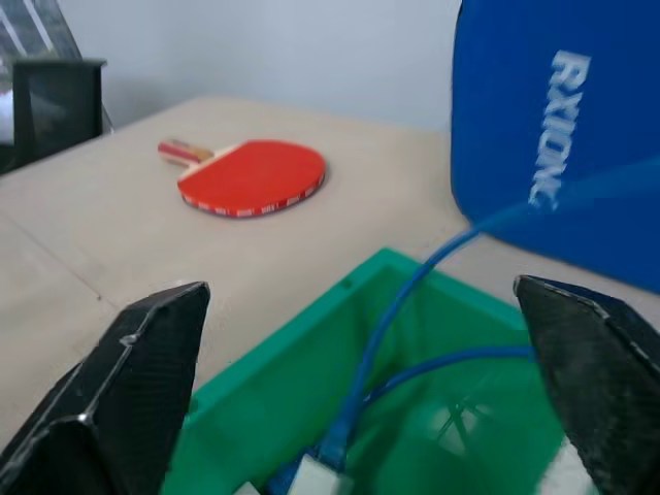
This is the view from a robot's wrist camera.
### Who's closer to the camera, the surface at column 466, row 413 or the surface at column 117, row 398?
the surface at column 117, row 398

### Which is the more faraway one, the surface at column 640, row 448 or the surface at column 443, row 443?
the surface at column 443, row 443

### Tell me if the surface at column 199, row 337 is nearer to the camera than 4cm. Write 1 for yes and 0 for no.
0

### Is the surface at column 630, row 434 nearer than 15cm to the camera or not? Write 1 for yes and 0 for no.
1

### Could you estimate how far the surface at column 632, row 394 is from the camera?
approximately 6.2cm

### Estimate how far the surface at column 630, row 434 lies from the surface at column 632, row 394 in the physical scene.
approximately 0.6cm

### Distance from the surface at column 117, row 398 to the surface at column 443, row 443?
approximately 17.3cm

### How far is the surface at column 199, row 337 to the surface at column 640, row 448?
approximately 8.4cm

